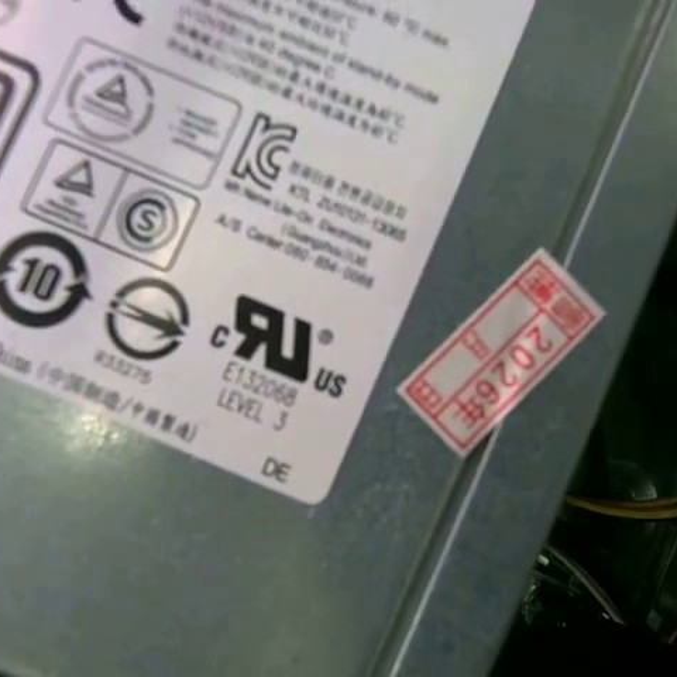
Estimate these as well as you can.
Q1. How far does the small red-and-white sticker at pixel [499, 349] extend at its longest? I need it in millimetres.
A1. 15 millimetres

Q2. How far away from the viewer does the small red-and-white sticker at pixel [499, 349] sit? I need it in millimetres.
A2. 41 millimetres

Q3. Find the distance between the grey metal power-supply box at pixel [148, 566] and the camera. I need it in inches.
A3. 1.6 inches

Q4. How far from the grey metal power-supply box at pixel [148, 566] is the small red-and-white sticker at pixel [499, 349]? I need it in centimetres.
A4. 3.0 centimetres

